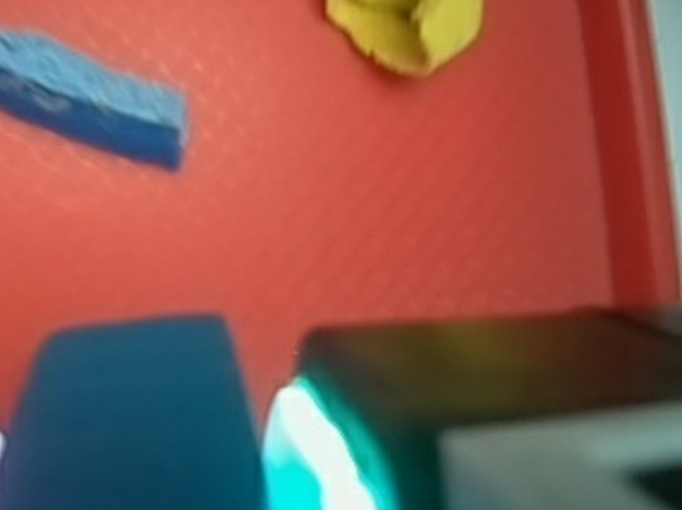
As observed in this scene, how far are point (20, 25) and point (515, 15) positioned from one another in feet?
0.596

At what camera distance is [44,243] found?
0.861 ft

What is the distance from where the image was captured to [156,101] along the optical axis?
25.8 centimetres

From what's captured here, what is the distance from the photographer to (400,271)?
11.89 inches

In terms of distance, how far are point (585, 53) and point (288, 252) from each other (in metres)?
0.133

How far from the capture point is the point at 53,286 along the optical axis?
0.264 meters

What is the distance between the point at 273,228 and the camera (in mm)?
287

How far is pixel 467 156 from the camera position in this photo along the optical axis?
12.04 inches

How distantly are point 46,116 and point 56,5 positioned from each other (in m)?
0.041

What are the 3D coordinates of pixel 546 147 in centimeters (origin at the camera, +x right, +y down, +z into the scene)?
(7.6, -4.0, 31.4)

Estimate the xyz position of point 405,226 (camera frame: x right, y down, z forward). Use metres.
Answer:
(0.024, -0.010, 0.301)

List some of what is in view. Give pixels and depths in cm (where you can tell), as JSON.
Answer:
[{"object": "rough blue sponge", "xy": [80, 96], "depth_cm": 24.8}, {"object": "blue block", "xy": [128, 496]}]

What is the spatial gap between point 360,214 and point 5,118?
131 millimetres

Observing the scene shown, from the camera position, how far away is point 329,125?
290mm

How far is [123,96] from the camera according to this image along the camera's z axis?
253 mm
